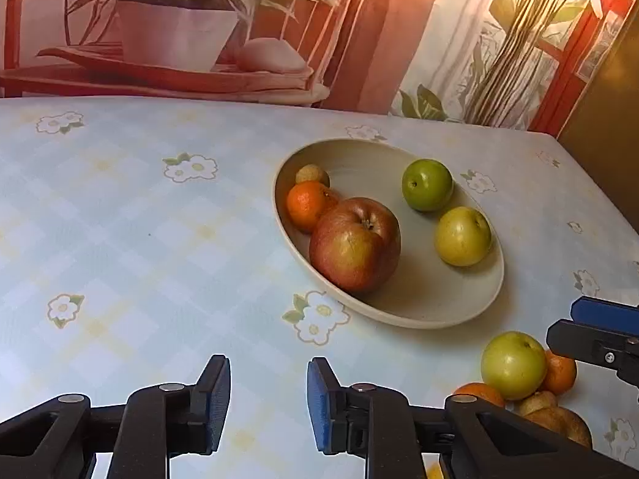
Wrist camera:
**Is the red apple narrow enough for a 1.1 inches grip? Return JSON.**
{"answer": false}

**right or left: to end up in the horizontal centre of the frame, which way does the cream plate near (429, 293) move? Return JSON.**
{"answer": "left"}

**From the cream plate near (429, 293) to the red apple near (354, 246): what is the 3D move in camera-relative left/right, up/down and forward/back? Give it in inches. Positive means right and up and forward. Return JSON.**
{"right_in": -3, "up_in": 1, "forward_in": -2}

